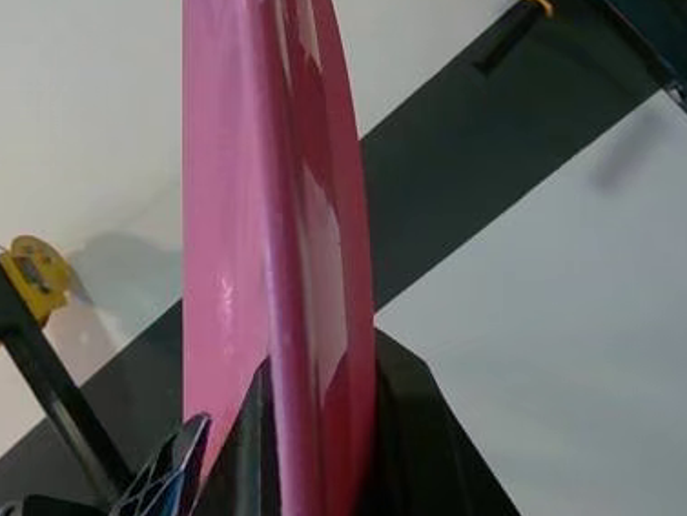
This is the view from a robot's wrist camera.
[request] camera to the spot at [600, 175] distance pls
Answer in cm. No need to be exact.
[reply] 89 cm
[request] Between the spot at [656, 104] and the spot at [70, 294], how far is it? Answer in cm. No need to be exact.
[reply] 77 cm
[request] Now find how far the spot at [600, 175] is from the spot at [565, 179]. Answer in cm. No need to be exact.
[reply] 4 cm
[request] From the camera, how far is the spot at [656, 104]? Answer in cm. No need to be exact.
[reply] 86 cm
